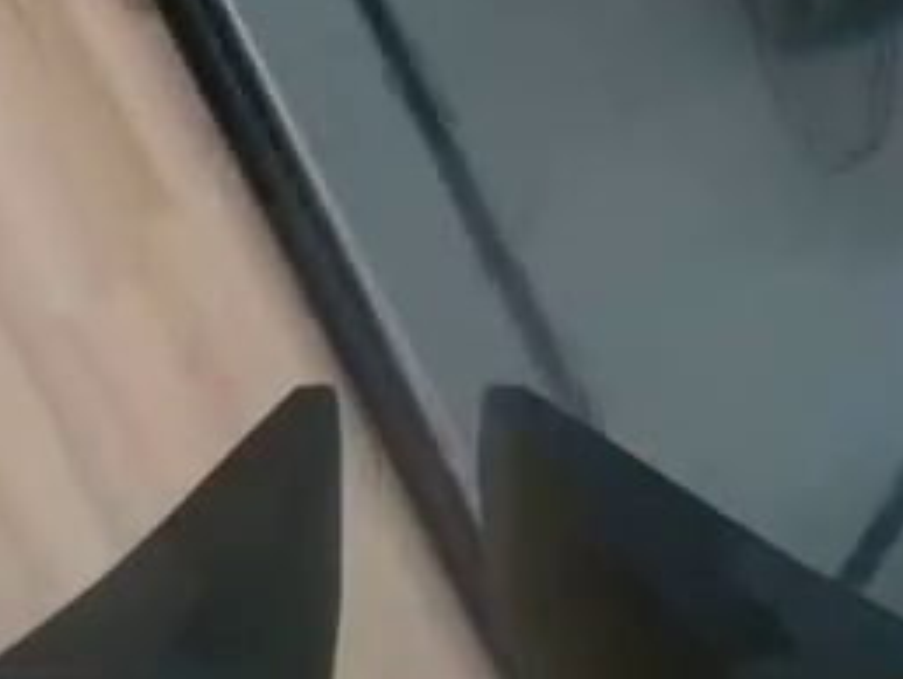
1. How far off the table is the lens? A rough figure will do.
40 cm
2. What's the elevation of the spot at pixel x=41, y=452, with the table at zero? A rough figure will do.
0 cm
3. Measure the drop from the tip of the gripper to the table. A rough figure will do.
32 cm
